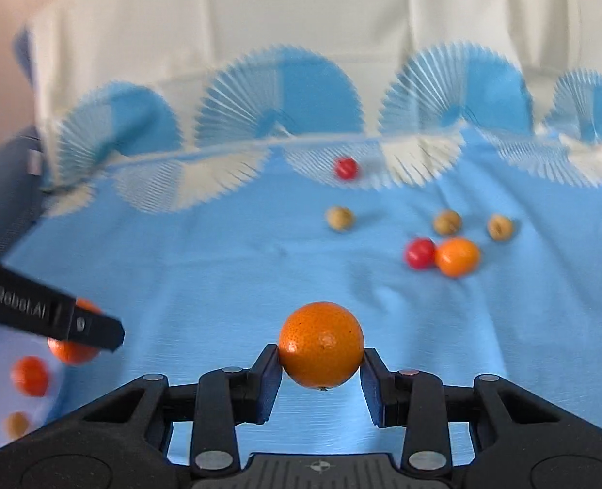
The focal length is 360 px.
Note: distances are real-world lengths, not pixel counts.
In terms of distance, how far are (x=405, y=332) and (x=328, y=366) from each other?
159mm

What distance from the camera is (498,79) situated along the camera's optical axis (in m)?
0.47

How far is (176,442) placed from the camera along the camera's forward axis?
197 millimetres

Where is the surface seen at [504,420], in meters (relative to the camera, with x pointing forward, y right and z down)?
(0.063, 0.044, 0.038)

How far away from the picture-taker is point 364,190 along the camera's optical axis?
1.411ft

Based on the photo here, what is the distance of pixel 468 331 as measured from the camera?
25.0 cm

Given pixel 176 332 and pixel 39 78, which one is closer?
pixel 176 332

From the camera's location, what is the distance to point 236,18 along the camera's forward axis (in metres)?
0.48

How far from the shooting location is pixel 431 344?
0.25 metres

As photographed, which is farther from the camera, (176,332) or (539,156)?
(539,156)

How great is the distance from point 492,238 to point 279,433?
268 mm

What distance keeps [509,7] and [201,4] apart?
1.596ft

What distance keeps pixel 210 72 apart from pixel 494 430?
1.921 ft

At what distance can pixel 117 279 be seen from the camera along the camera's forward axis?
37.6cm

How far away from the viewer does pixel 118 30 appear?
0.48 m

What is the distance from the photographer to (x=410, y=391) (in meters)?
0.09

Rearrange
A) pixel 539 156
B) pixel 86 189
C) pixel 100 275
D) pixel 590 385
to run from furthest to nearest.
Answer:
pixel 86 189, pixel 539 156, pixel 100 275, pixel 590 385

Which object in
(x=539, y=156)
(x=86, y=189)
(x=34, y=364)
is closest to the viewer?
(x=34, y=364)

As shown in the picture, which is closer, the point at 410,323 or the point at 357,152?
the point at 410,323

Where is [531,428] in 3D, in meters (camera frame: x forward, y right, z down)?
(0.057, 0.047, 0.037)

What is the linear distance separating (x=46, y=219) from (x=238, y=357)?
0.49 metres

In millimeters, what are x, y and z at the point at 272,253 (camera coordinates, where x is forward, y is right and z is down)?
(367, -29, 9)

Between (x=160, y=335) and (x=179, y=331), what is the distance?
19 millimetres
